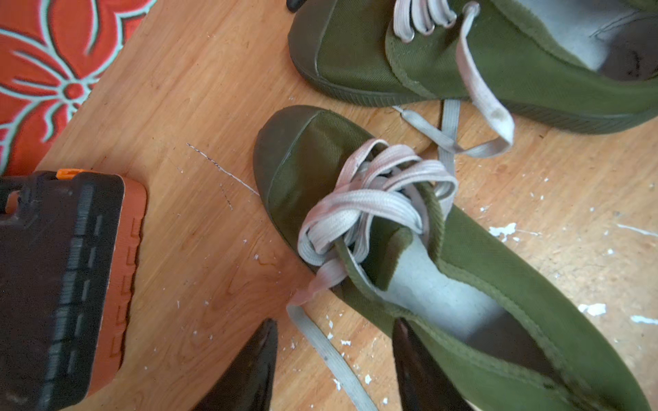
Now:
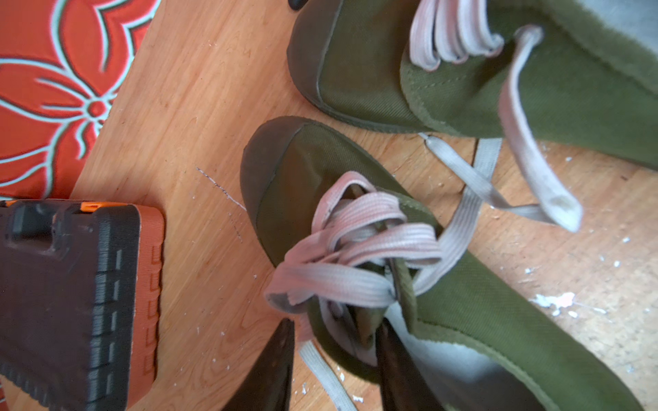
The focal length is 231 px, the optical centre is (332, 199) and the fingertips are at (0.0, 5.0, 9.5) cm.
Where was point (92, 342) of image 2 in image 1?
[58, 311]
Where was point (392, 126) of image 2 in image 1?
[377, 92]
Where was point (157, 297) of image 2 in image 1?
[132, 274]
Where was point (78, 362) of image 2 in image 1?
[37, 336]
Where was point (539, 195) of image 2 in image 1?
[484, 110]
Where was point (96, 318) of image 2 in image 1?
[66, 285]
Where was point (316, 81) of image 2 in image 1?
[314, 58]
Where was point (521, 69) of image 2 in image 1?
[468, 32]
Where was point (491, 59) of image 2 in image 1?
[448, 29]
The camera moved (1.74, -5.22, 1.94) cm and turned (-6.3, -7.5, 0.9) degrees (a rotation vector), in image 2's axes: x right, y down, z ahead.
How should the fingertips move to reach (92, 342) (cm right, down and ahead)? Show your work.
Match in image 1: (58, 311)
Lens distortion: small
Without the rotation = (58, 311) rotated by (6.3, 7.5, -0.9) degrees = (132, 273)
Parallax in y = 273 − 342 = -69 px
Pixels from centre = 273 − 199 = 74 px
Depth = (focal length × move down − pixels from centre × move ahead) / parallax = (231 × (-5.22) − 74 × 1.94) / (-69) = (-1205.82 − 143.56) / (-69) = -1349.38 / (-69) = 19.6 cm
Right of the camera ≈ -20.5 cm
Down from the camera ≈ 11.4 cm
Offset = (right, down, depth) − fingertips = (-20.5, 11.4, 19.6) − (0.0, 5.0, 9.5) = (-20.5, 6.4, 10.1) cm
Between the fingers? no
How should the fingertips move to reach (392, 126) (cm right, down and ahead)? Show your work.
Match in image 1: (377, 92)
Lens distortion: small
Without the rotation = (377, 92) rotated by (6.3, 7.5, -0.9) degrees = (411, 54)
Parallax in y = 54 − 126 = -72 px
Pixels from centre = 54 − 199 = -145 px
Depth = (focal length × move down − pixels from centre × move ahead) / parallax = (231 × (-5.22) − (-145) × 1.94) / (-72) = (-1205.82 − (-281.3)) / (-72) = -924.52 / (-72) = 12.8 cm
Right of the camera ≈ 3.3 cm
Down from the camera ≈ -3.8 cm
Offset = (right, down, depth) − fingertips = (3.3, -3.8, 12.8) − (0.0, 5.0, 9.5) = (3.3, -8.8, 3.3) cm
Between the fingers? no
